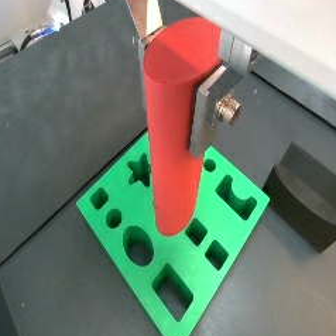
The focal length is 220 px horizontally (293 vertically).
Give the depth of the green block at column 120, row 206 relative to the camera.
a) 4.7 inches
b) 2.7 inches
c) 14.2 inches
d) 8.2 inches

c) 14.2 inches

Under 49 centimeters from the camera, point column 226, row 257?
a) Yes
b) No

a) Yes

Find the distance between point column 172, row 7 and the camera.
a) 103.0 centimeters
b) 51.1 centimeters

b) 51.1 centimeters

